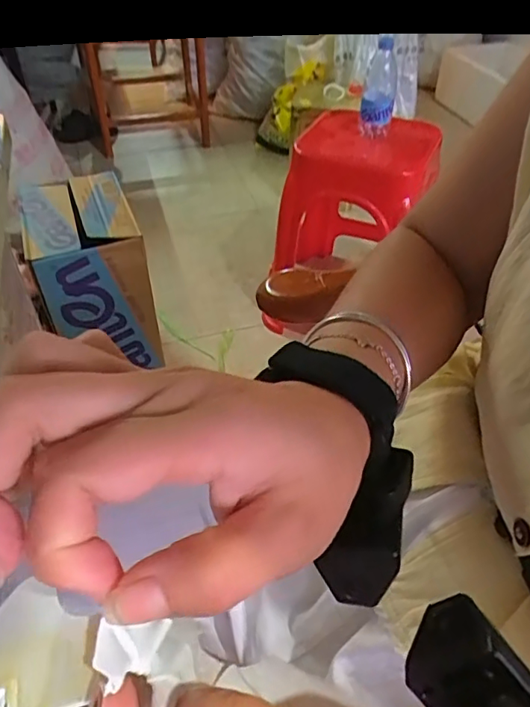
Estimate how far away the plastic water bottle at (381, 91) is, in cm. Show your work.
Edge pixels: (391, 34), (372, 136)
True size ≈ 22.2 cm
Size in pixels = √((391 - 372)² + (136 - 34)²) = 104 px
Focal length ≈ 540 px
Distance = focal length × true size / size in pixels = 540 × 22.2 / 104 = 115.3 cm
